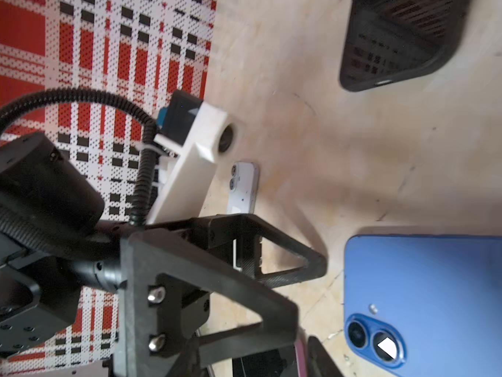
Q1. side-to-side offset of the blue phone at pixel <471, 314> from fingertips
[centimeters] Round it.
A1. right by 10 cm

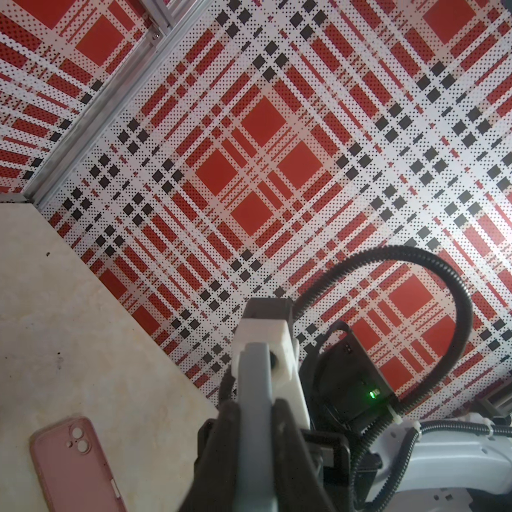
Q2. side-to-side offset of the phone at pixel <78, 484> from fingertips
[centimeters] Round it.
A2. left by 21 cm

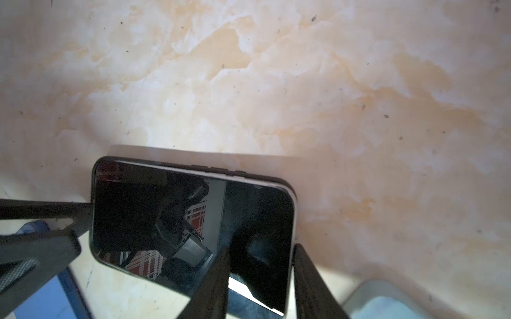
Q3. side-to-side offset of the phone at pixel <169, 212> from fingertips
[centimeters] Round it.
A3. left by 6 cm

